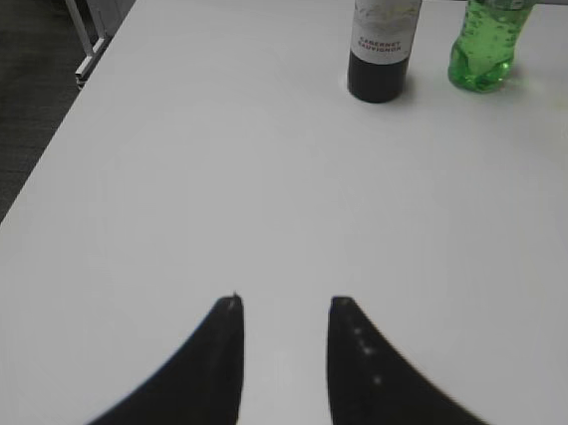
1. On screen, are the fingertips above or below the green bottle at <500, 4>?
In the photo, the fingertips are below the green bottle at <500, 4>.
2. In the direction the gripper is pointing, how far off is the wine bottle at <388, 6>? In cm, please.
That'd be 36cm.
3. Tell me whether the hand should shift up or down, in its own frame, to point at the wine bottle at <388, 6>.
Go up.
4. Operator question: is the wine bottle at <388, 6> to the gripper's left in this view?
no
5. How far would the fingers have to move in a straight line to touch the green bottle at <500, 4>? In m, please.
About 0.45m straight-line.
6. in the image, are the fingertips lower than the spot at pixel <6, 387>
No.
